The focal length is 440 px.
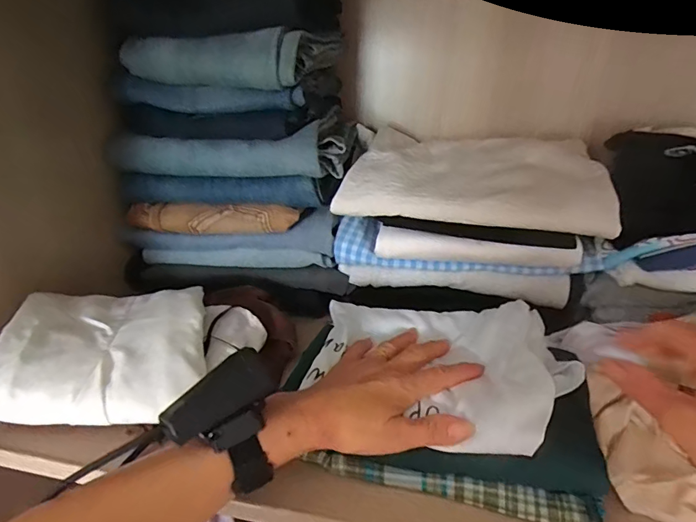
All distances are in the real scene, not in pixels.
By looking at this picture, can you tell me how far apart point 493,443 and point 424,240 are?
0.245 metres

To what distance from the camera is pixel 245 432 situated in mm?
280

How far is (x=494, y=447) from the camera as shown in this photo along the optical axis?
1.035 feet

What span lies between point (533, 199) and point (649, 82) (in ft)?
0.948

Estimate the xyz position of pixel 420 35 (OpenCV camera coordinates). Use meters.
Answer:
(0.103, -0.322, 0.632)

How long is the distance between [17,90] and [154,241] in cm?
21.3

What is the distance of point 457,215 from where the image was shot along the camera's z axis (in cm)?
48.6

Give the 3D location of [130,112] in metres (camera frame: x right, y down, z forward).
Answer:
(-0.258, -0.176, 0.524)

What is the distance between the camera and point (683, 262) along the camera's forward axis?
0.477m

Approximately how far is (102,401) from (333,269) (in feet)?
0.969

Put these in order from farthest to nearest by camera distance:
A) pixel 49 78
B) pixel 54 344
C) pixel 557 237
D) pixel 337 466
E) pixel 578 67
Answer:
pixel 578 67
pixel 49 78
pixel 557 237
pixel 54 344
pixel 337 466

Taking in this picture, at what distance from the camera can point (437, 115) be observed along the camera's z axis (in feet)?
2.179

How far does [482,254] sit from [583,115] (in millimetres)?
296

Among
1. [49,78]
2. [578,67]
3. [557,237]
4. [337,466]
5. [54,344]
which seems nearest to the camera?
[337,466]

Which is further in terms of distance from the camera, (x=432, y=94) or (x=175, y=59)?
(x=432, y=94)

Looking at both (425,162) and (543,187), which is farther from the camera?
(425,162)

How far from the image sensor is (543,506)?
1.040 feet

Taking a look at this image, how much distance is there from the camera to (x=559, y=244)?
47.5 cm

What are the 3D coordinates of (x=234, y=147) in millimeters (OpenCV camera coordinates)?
(-136, -136, 530)

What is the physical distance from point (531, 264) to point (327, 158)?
26.6cm

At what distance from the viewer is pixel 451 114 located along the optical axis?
660 mm

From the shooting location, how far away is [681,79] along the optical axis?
0.578 m

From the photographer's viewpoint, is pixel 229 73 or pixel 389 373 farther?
pixel 229 73
